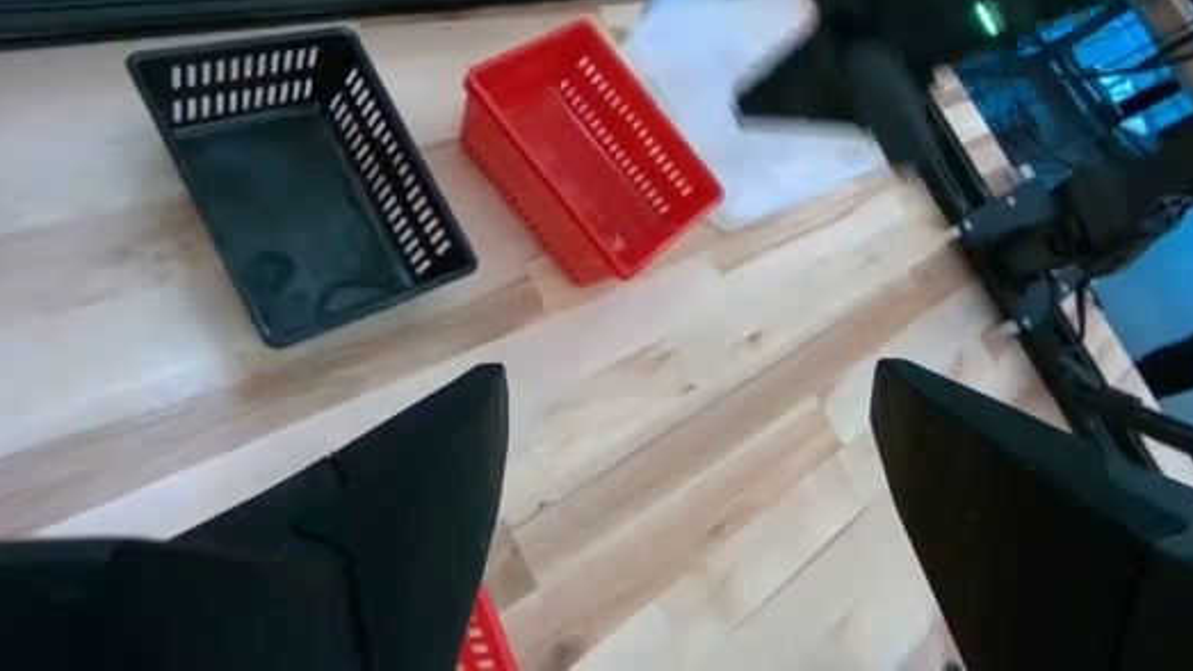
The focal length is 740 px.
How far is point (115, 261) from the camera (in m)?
0.350
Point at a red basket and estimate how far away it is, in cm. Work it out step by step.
Location: (582, 147)
Edge pixels: (509, 206), (648, 99)
Size in pixels = √((648 − 509)² + (206 − 99)²) = 175 px
True size ≈ 12.1 cm
Depth = focal length × true size ÷ size in pixels = 740 × 12.1 ÷ 175 = 51.2 cm
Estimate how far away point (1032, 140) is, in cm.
270.6
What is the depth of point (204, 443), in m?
0.340
